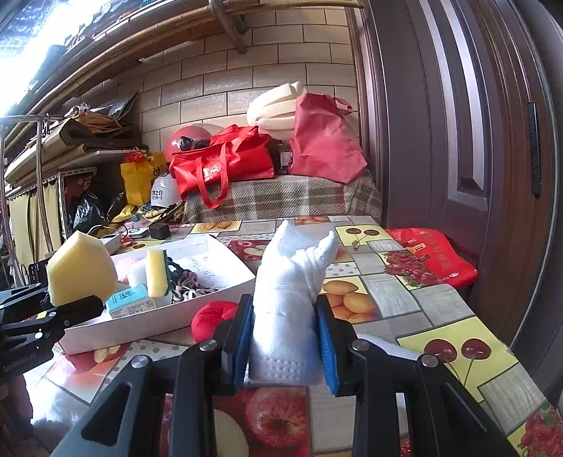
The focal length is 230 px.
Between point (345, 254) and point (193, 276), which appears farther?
point (345, 254)

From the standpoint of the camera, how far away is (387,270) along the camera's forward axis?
0.37m

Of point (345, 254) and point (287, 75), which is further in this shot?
point (287, 75)

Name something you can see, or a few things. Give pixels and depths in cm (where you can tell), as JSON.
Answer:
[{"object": "red bag", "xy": [431, 262]}, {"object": "folded white cloth", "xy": [290, 305], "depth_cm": 9.6}, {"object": "red plush", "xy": [213, 317]}]

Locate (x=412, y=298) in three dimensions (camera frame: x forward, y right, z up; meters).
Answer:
(0.276, 0.182, -0.096)

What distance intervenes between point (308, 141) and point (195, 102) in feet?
2.43

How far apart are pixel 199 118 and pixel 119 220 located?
2.182ft

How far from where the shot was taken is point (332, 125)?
0.76 metres

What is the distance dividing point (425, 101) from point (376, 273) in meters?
0.72

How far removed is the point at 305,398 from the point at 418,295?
0.22 metres

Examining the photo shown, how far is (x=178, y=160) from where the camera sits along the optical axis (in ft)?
2.80

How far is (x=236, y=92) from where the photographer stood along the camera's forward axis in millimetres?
1051

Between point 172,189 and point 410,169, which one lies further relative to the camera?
point 172,189

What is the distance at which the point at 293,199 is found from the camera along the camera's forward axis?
81.7 centimetres

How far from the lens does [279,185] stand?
81.8 centimetres

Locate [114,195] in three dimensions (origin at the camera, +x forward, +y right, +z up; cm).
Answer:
(98.7, -87.1, 18.4)

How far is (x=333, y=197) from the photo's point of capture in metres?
0.77

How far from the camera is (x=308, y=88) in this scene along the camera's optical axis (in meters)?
1.02
